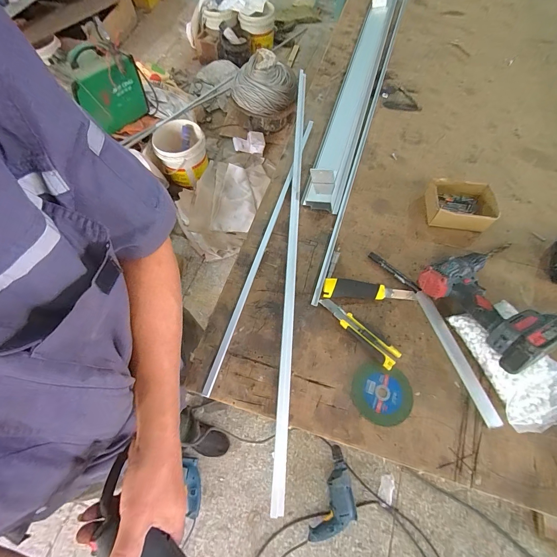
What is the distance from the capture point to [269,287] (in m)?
0.599

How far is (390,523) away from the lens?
109.9cm

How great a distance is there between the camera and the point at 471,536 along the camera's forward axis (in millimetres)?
1080

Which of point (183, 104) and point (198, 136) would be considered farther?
point (183, 104)

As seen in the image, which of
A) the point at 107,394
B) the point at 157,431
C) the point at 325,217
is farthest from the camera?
the point at 325,217

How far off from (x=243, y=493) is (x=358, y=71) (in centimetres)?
159.5

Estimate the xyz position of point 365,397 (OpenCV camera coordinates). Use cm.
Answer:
(15.2, 20.6, 50.3)

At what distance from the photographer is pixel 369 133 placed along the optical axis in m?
0.816

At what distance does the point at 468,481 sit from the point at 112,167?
638 millimetres

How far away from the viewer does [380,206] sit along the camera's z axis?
0.704 meters

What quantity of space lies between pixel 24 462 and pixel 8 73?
28.6cm

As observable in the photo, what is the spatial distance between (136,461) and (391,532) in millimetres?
1240

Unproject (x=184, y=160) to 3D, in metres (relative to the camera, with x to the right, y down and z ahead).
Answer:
(-0.529, -0.663, 1.623)

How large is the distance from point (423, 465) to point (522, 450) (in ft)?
0.560

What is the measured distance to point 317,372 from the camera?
0.525 meters

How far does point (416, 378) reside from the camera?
524 mm

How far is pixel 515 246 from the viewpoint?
2.129ft

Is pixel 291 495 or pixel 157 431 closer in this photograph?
pixel 157 431

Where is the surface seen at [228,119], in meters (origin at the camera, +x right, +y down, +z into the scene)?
(-0.360, -1.157, 2.102)

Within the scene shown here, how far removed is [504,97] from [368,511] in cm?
151.8

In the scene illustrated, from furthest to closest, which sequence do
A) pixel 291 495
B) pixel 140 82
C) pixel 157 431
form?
1. pixel 140 82
2. pixel 291 495
3. pixel 157 431

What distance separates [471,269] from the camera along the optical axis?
1.857 feet

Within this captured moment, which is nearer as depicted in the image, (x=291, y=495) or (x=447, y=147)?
(x=447, y=147)
